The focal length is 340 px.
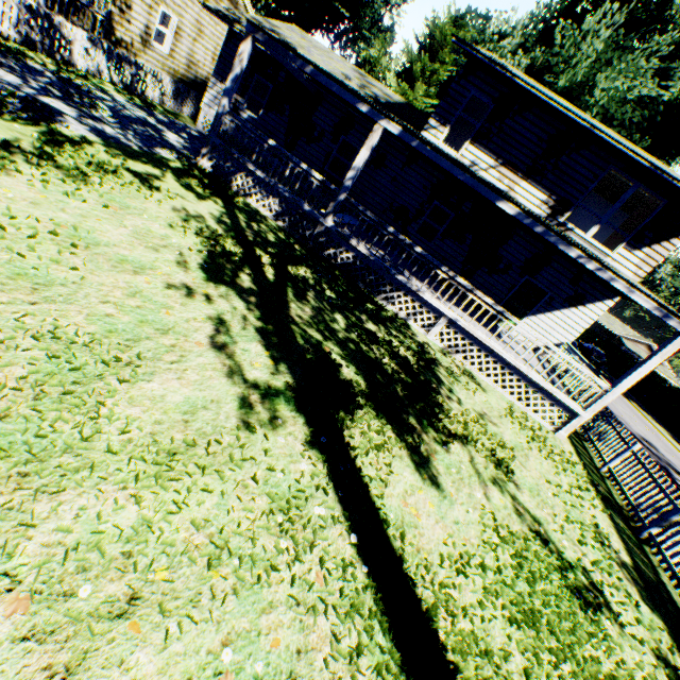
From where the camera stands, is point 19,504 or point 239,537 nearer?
point 19,504

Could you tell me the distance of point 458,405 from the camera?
8211 mm

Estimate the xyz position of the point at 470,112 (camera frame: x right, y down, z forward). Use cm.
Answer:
(514, -900, 1342)

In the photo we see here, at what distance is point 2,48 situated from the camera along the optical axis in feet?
32.4

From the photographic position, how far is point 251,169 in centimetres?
1156

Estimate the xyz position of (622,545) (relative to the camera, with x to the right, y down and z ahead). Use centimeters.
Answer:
(599, 437, 722)

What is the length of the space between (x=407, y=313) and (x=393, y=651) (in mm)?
9937

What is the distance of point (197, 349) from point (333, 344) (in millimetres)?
2979

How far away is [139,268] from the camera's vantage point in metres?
5.40

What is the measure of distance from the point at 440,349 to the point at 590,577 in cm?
650

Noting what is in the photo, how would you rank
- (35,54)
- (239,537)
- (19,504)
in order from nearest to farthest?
1. (19,504)
2. (239,537)
3. (35,54)

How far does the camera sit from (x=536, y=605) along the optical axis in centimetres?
437

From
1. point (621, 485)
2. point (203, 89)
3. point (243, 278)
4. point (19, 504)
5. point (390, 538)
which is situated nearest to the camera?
point (19, 504)

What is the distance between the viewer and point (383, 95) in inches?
667

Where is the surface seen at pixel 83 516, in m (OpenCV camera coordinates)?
(-1.95, 1.34, 2.58)

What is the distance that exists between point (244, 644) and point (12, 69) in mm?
14129

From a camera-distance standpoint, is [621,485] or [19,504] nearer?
[19,504]

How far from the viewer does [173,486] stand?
3113mm

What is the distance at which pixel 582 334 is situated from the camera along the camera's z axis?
5459cm

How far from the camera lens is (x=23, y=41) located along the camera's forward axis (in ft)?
39.0

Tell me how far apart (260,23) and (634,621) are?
23593 millimetres

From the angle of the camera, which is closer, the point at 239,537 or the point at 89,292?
the point at 239,537

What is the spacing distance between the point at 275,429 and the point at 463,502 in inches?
128
